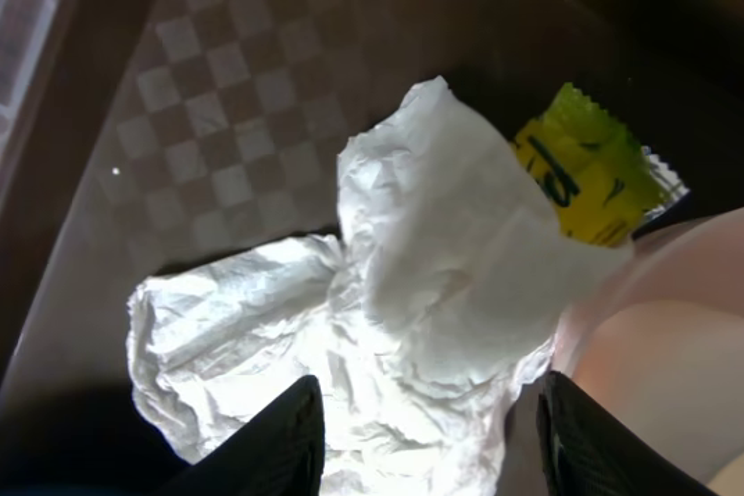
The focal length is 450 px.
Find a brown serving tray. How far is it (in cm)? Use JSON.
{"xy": [192, 153], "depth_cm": 15.1}
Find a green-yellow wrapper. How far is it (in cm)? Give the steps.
Position in the image: (580, 174)
Edges: (534, 119), (641, 226)
Size in the image = √((641 − 534)² + (226 − 119)²) = 151 px
Physical size ≈ 4.1 cm
Depth = focal length × physical size ÷ size in the image = 450 × 4.1 ÷ 151 = 12.2 cm
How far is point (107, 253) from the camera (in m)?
0.157
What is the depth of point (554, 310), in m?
0.108
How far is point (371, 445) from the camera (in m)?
0.133
